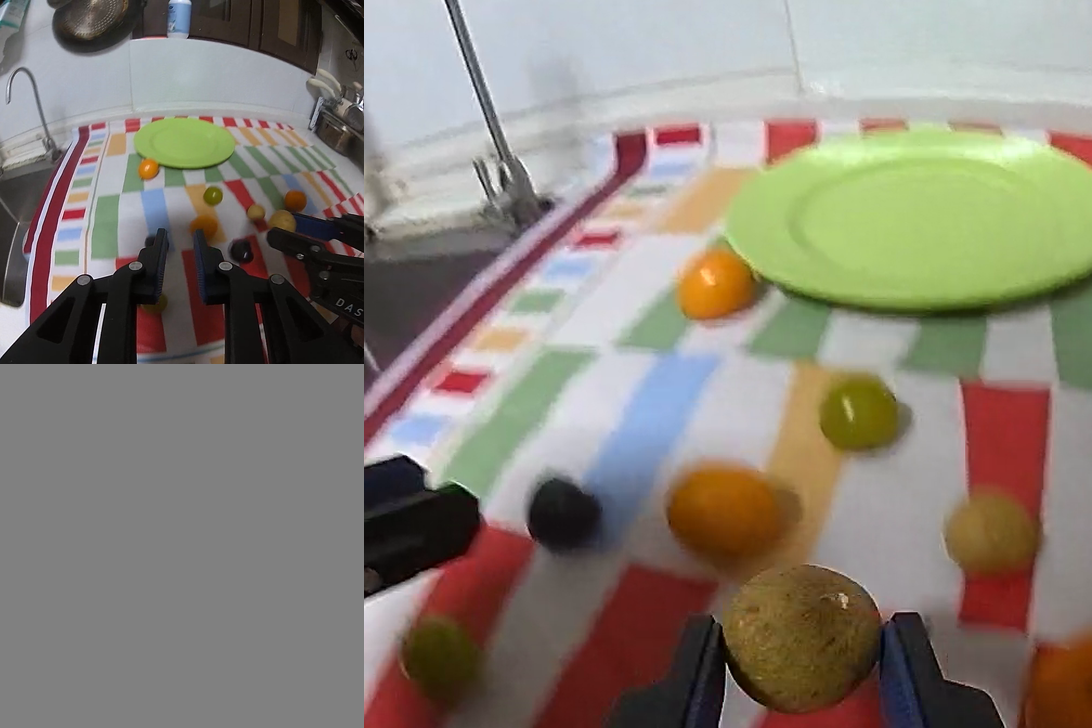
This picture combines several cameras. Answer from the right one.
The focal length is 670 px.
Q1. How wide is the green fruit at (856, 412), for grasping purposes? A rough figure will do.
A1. 31 millimetres

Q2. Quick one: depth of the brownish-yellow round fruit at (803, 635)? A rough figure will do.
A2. 110 millimetres

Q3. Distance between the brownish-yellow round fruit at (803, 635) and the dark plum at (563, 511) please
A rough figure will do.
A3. 136 millimetres

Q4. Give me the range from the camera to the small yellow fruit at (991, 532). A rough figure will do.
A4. 186 millimetres

